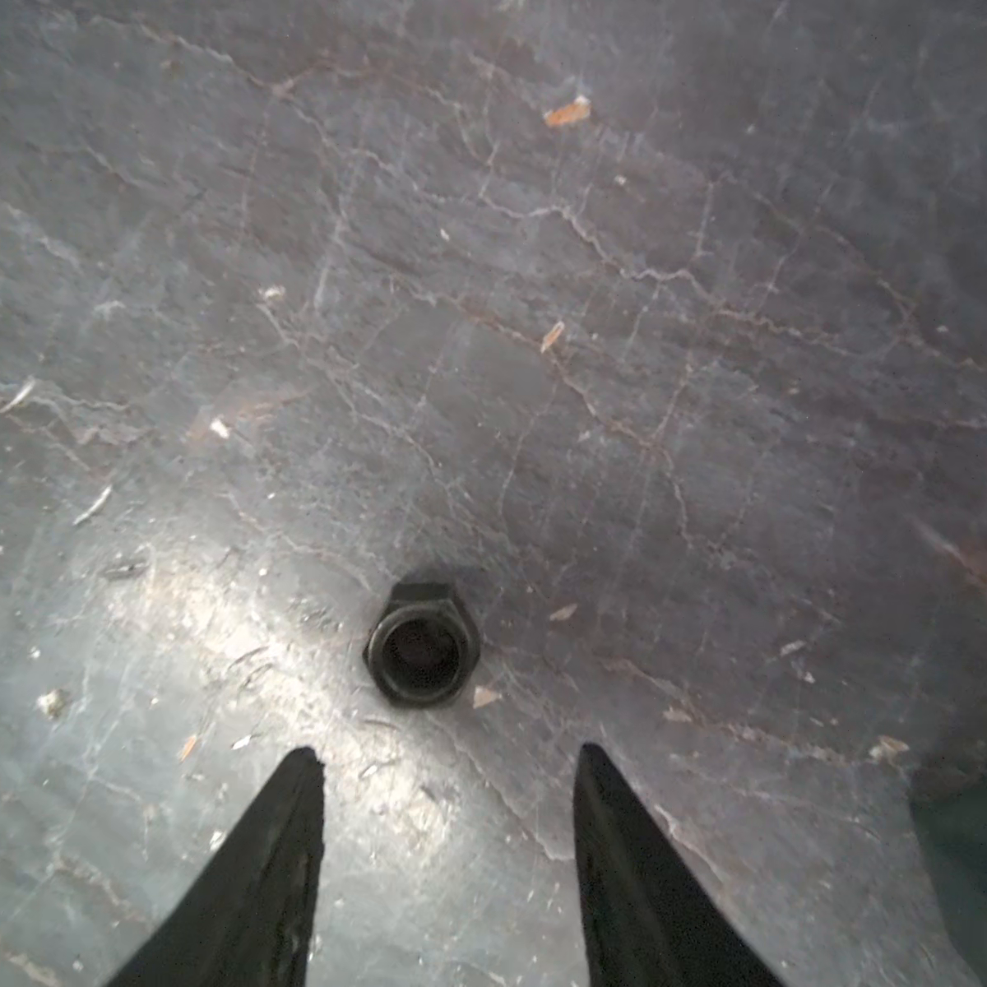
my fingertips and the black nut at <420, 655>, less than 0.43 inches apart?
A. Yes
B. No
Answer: B.
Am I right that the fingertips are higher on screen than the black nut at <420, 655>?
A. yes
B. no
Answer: B.
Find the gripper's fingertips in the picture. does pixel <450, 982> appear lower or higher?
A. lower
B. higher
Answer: A.
